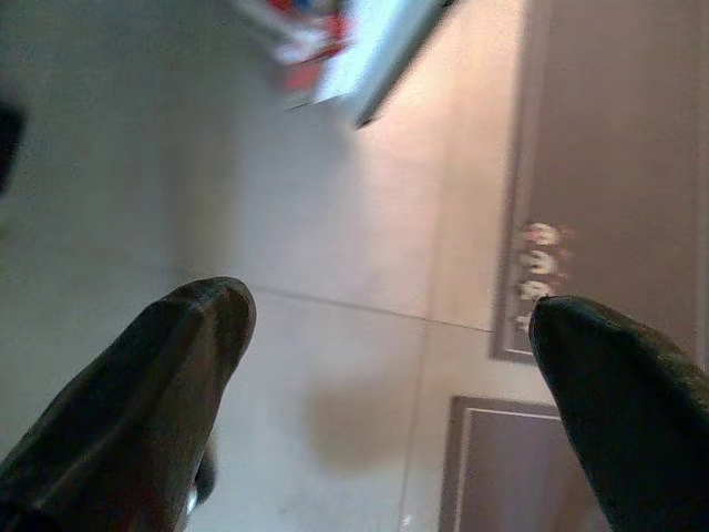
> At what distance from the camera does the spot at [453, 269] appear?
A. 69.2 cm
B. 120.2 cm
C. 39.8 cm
A. 69.2 cm
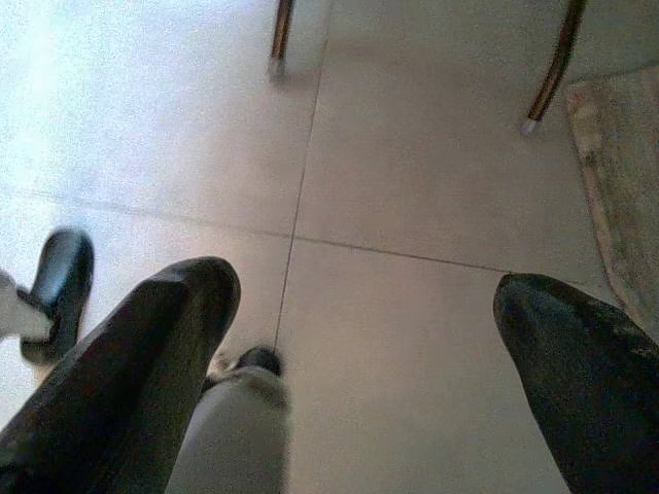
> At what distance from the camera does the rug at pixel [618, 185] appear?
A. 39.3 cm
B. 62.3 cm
B. 62.3 cm
